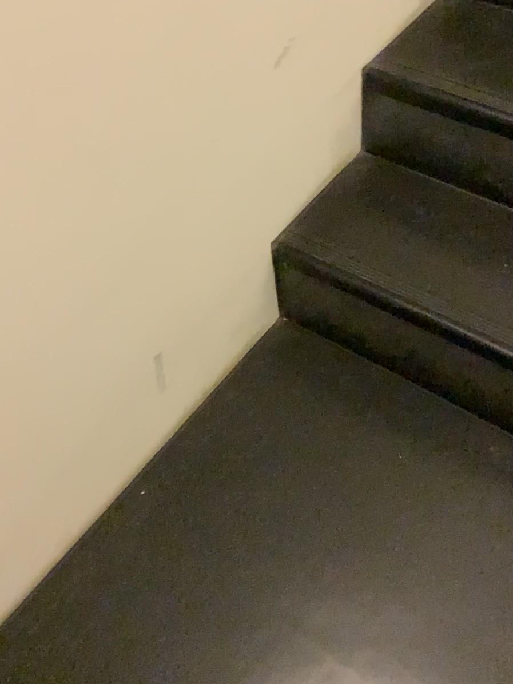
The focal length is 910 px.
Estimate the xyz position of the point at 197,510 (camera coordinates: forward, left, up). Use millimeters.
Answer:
(1355, 87, -245)

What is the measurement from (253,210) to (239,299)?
0.54ft

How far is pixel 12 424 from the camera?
1.10 metres

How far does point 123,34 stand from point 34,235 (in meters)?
0.24

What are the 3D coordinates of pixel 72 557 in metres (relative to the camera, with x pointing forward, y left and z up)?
(1.32, 0.26, -0.30)

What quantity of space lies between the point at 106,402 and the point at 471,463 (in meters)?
0.54

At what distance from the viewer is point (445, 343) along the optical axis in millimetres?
1335

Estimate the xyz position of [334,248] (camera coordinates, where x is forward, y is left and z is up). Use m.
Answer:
(1.42, -0.12, 0.15)

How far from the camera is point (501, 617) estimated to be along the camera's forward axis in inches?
47.7

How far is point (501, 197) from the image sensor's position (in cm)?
143

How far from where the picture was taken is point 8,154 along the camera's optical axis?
899mm

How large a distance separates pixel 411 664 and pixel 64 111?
31.5 inches

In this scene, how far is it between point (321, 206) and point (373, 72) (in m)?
0.23

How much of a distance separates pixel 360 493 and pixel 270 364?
0.28 metres

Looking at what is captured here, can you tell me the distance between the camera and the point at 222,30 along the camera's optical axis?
1094 mm

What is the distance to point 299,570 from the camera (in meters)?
1.28

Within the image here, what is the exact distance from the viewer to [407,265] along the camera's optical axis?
1376mm

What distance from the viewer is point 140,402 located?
1.32 meters
